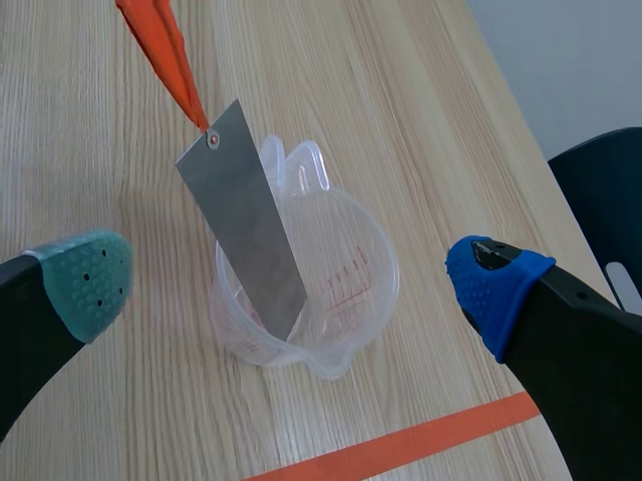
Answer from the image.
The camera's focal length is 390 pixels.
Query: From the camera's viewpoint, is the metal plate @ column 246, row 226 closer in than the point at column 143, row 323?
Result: yes
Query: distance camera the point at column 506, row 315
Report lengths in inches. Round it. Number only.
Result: 4
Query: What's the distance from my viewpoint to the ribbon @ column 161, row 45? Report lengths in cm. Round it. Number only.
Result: 12
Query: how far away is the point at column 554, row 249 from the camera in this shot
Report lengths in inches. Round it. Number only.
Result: 17
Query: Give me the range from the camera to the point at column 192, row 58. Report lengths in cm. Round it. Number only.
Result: 33
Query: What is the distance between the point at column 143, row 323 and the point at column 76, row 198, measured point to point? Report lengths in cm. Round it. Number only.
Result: 9
